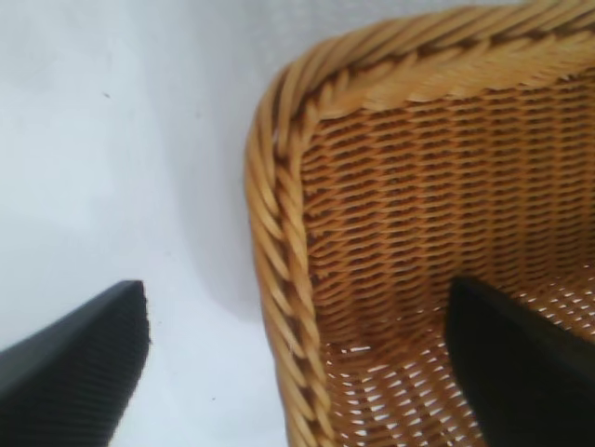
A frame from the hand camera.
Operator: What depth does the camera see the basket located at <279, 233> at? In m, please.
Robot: 0.12 meters from the camera.
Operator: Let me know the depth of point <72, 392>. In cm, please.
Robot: 9 centimeters, roughly.
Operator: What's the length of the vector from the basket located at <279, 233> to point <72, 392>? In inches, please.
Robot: Roughly 2 inches in a straight line.
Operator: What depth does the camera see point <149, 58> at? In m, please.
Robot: That's 0.20 meters.
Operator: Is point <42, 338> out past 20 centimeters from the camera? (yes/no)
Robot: no
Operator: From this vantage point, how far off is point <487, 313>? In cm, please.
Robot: 10 centimeters or so.
